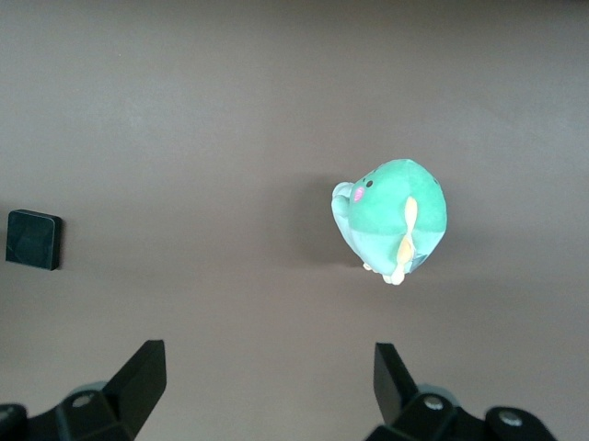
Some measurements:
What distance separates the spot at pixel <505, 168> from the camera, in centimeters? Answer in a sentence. Relative to the camera, the spot at pixel <505, 168> sits at a depth of 51.3 cm.
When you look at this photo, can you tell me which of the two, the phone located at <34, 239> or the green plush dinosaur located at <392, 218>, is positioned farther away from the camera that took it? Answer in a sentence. Of the phone located at <34, 239> and the green plush dinosaur located at <392, 218>, the one sitting further away is the phone.
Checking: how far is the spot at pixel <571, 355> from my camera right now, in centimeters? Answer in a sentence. The spot at pixel <571, 355> appears at a camera distance of 55.5 cm.
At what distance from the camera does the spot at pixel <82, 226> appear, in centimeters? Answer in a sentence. The distance from the camera to the spot at pixel <82, 226> comes out to 54.7 cm.
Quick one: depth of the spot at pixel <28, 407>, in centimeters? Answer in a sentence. Along the camera's viewing axis, the spot at pixel <28, 407> is 60.2 cm out.
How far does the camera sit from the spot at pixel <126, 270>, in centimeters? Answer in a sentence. The distance from the camera to the spot at pixel <126, 270> is 55.7 cm.
